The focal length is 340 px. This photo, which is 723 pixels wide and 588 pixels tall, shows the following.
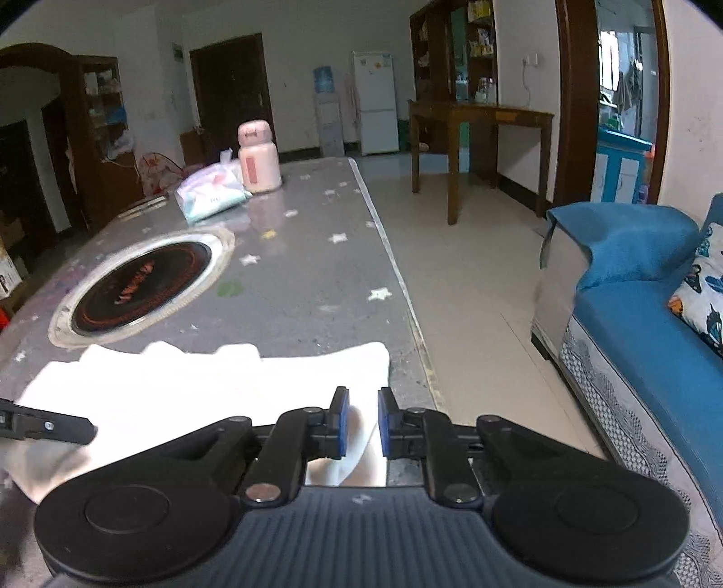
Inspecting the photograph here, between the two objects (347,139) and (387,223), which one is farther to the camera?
(347,139)

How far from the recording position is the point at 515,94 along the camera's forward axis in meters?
1.925

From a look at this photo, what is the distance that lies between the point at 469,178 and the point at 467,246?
4.990 ft

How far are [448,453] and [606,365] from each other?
2.770ft

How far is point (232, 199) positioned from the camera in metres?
0.560

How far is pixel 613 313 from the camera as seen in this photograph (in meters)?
0.687

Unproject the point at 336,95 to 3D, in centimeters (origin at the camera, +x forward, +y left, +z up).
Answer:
(380.7, 33.1, 290.8)

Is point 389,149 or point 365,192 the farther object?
point 389,149

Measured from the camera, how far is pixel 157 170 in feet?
10.500

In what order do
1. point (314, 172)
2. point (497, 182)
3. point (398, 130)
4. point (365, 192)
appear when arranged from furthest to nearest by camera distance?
point (398, 130), point (497, 182), point (314, 172), point (365, 192)

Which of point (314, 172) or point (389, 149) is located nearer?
point (314, 172)

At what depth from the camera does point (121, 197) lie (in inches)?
114.69

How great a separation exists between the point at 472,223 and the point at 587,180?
0.911 metres

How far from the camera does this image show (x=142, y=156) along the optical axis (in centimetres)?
308.1

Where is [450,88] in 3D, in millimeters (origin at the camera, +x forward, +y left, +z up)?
(3426, -1118, 2807)

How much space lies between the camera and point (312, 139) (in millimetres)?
4184

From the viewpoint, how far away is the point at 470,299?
1393 millimetres

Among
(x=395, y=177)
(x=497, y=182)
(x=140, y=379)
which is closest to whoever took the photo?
(x=140, y=379)

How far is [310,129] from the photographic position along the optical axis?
4.097 meters

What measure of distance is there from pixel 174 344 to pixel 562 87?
7.596ft

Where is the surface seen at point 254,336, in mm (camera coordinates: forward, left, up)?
(270, 89, -20)

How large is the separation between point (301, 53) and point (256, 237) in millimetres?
4536

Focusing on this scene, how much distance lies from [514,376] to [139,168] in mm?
4277
